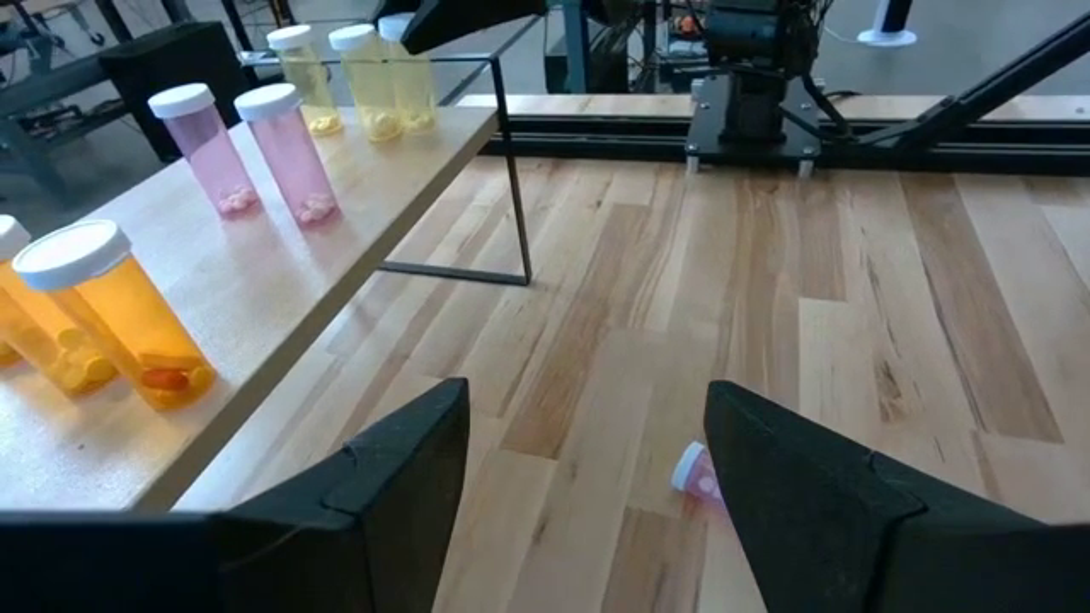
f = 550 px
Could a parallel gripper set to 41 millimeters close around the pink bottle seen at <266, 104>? Yes
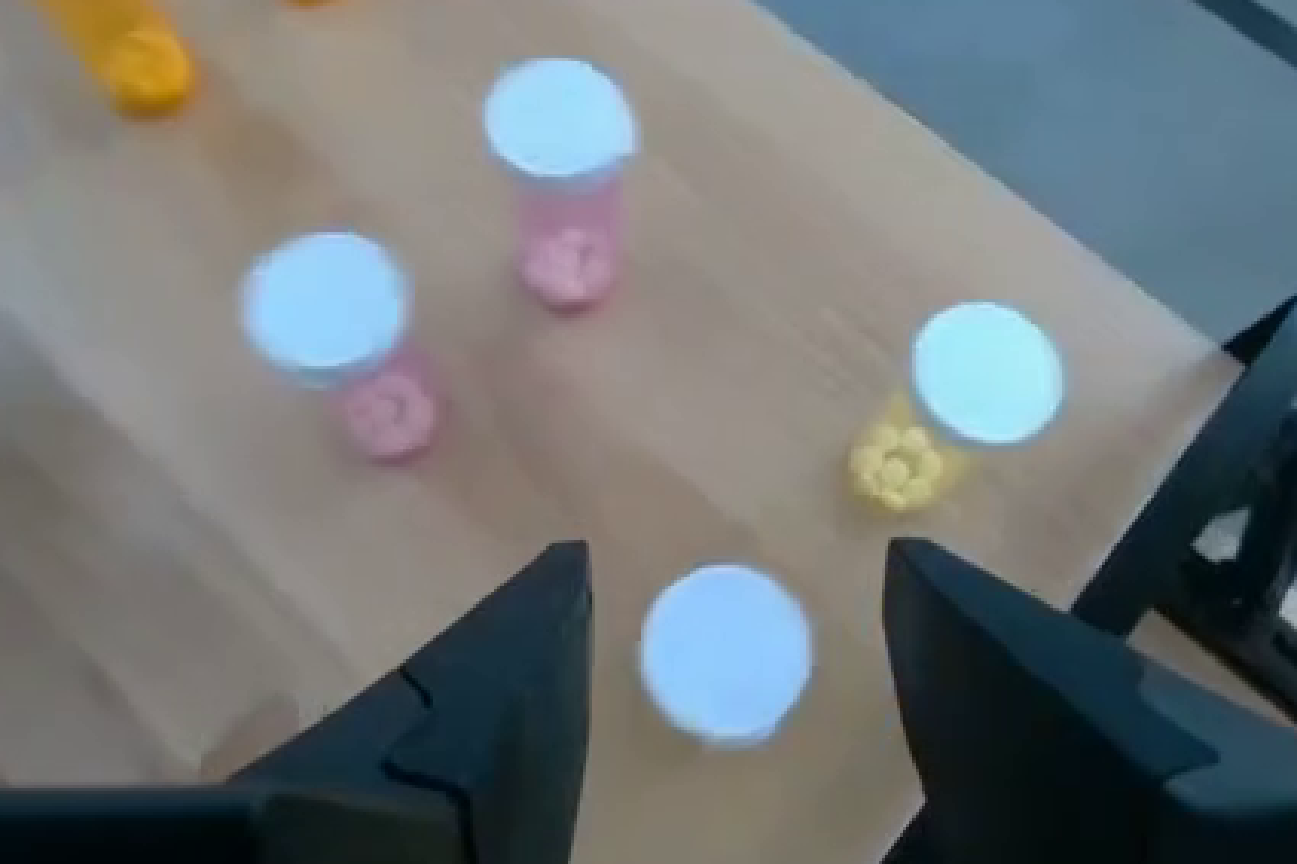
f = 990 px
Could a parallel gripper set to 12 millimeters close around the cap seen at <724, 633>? No
